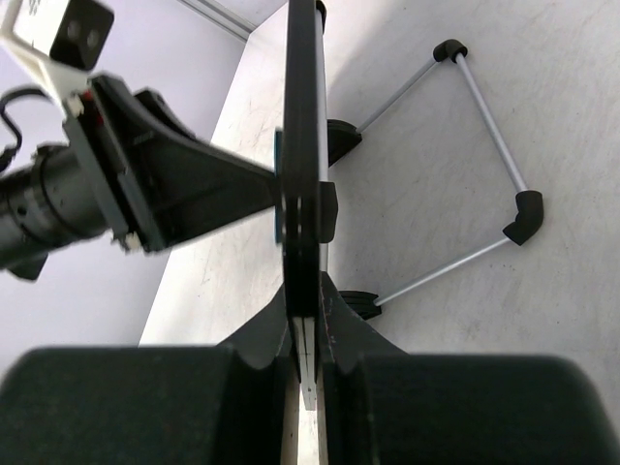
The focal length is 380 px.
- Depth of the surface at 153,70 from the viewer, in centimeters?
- Roughly 71.9 centimeters from the viewpoint.
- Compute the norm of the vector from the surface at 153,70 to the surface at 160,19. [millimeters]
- About 95 millimeters.
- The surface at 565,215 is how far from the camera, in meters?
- About 0.164 meters.
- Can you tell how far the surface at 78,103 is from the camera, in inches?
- Estimated at 7.8 inches.
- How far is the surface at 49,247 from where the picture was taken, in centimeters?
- About 24.3 centimeters from the camera.
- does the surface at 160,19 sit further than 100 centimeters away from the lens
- no
